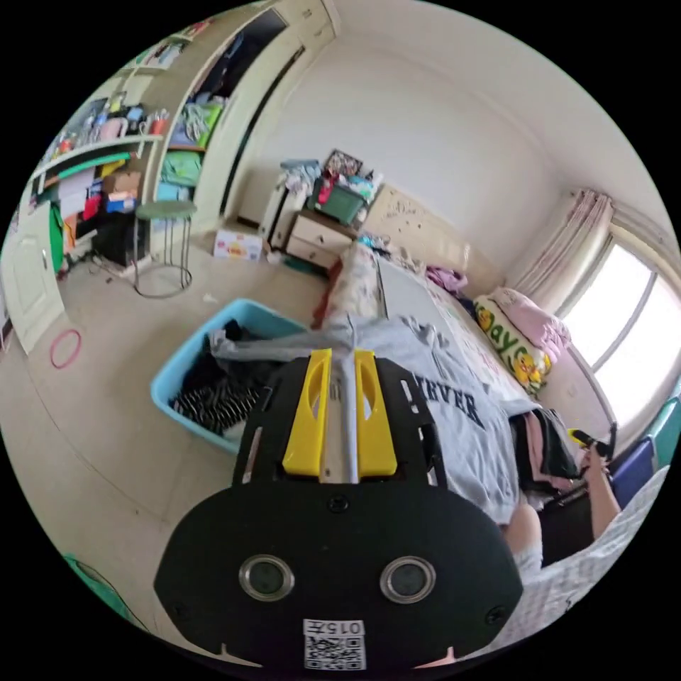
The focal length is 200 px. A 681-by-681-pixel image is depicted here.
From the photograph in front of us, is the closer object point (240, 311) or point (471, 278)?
point (240, 311)

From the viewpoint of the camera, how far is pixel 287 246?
165.8 centimetres

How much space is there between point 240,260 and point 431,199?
6.762 ft

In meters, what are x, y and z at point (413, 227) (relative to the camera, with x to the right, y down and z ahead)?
(0.788, -1.318, 1.875)

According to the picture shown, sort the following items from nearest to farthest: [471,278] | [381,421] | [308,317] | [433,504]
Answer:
1. [433,504]
2. [381,421]
3. [308,317]
4. [471,278]

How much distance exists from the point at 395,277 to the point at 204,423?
1.310 metres

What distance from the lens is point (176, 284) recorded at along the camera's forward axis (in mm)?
989

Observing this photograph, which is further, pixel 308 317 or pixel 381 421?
pixel 308 317

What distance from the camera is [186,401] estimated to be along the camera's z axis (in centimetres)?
50.6

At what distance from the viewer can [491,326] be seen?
1522 millimetres

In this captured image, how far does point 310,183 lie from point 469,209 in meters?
1.794

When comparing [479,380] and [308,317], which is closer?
[479,380]

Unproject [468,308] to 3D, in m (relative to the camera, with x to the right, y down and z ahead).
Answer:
(1.373, -0.428, 1.891)

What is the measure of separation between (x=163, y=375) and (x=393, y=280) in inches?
48.04

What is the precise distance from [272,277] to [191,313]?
758 mm

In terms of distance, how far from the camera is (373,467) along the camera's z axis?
0.201ft

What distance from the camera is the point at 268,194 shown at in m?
1.748

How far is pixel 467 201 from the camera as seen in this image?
1641 millimetres

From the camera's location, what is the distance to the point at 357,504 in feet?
0.149

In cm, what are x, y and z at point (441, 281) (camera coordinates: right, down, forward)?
(107.6, -71.8, 193.4)

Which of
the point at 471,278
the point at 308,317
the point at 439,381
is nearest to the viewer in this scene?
the point at 439,381

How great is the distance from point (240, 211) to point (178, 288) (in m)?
1.547

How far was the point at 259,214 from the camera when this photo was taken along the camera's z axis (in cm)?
190.2
